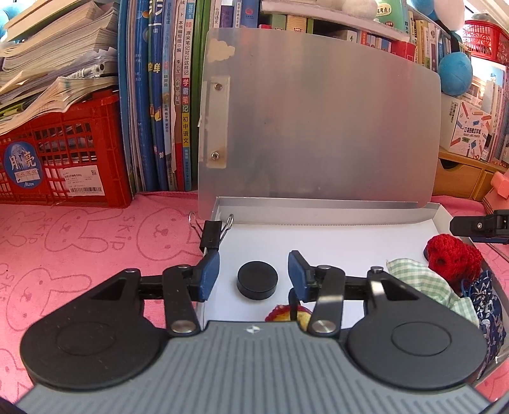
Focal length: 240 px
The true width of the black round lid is 31 millimetres.
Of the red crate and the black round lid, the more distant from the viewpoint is the red crate.
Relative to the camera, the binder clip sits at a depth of 187 millimetres.
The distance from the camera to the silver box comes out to 247 millimetres.
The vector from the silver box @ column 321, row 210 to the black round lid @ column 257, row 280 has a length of 111 millimetres.
